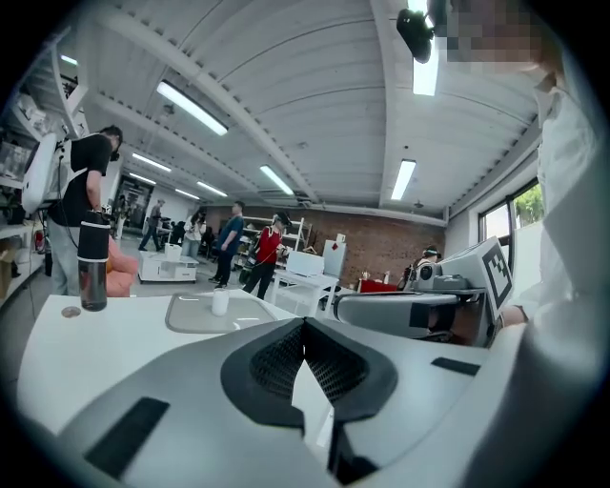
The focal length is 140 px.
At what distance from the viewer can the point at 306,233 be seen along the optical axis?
4.604 meters

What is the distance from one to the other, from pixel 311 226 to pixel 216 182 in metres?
3.959

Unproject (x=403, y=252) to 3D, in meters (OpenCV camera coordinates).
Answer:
(2.684, 0.168, 3.450)

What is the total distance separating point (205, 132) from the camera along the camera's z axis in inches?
83.70

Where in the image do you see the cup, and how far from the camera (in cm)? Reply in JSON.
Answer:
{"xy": [221, 301], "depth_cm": 42.9}

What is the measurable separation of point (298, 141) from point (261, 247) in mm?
1970

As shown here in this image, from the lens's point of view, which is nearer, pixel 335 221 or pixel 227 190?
pixel 335 221

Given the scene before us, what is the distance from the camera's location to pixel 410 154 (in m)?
1.792

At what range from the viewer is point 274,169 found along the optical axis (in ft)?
11.095

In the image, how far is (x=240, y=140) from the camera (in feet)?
7.886

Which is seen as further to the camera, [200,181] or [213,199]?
[213,199]

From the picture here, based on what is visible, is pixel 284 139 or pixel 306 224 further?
pixel 306 224

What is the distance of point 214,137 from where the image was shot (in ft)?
7.587

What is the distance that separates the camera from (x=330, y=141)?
2105 millimetres

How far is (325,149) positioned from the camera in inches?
91.14

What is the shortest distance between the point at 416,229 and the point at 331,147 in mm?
3128

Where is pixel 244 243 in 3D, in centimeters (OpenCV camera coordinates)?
(-217.8, -8.7, 504.9)

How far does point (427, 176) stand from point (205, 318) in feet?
11.596
